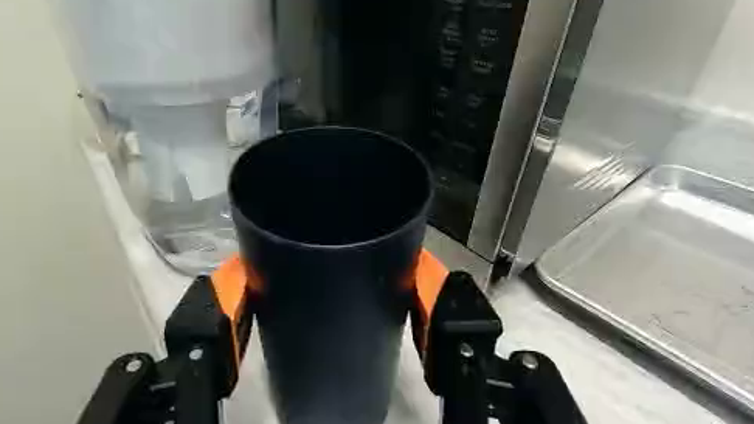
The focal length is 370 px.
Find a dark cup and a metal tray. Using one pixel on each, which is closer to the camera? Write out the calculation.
Dark cup: pixel (329, 201), depth ≈ 18.1 cm
Metal tray: pixel (694, 261), depth ≈ 34.5 cm
Comparison: 18.1 < 34.5
Closer: dark cup
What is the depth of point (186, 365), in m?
0.12
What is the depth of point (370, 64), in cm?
28.2
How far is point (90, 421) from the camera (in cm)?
10.0
